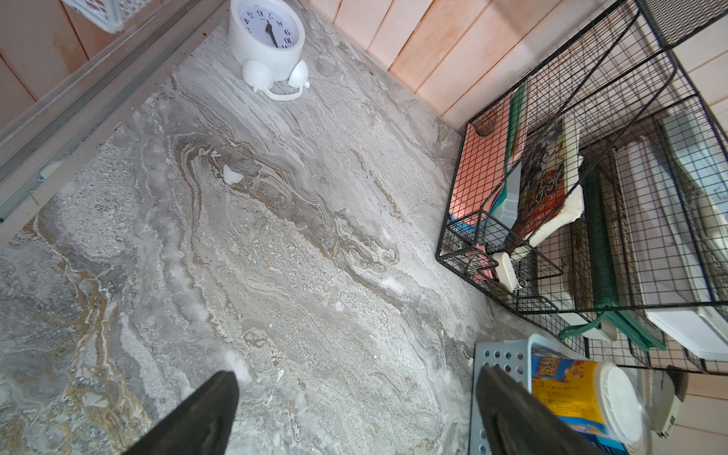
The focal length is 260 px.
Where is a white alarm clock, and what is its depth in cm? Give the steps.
Position in the image: (266, 33)
Opposite edges: (231, 51), (302, 47)
Size in the image = √((302 - 231)² + (51 - 47)²) = 71 px
Actual size ≈ 8.5 cm
Depth = focal length · actual size / size in the image = 260 · 8.5 / 71 = 31.1 cm
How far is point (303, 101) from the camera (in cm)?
34.4
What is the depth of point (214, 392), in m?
0.08
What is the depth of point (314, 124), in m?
0.34
